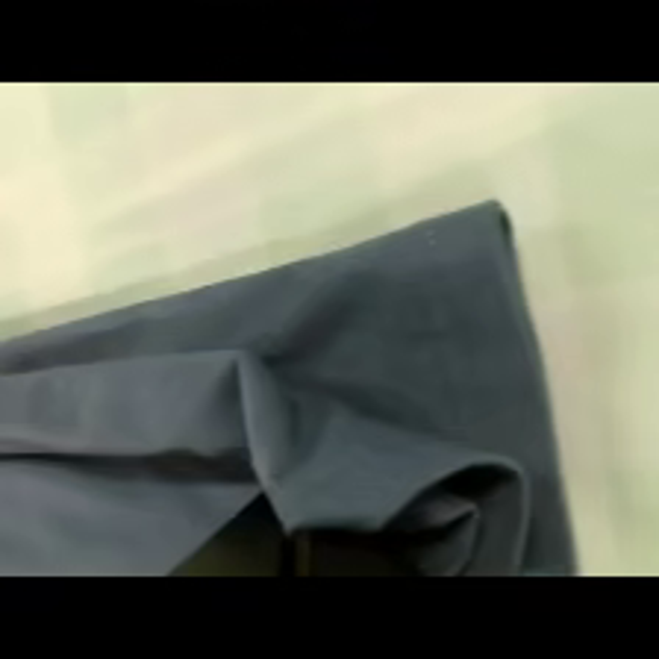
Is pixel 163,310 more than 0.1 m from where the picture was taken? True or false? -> true
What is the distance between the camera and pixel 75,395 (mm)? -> Somewhere near 224 mm.
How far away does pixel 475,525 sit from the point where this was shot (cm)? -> Somewhere near 15.3 cm.
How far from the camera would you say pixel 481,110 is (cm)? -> I'd say 14.8 cm.
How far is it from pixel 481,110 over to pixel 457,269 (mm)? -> I get 35 mm.
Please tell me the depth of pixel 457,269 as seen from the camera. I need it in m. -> It's 0.159 m away.
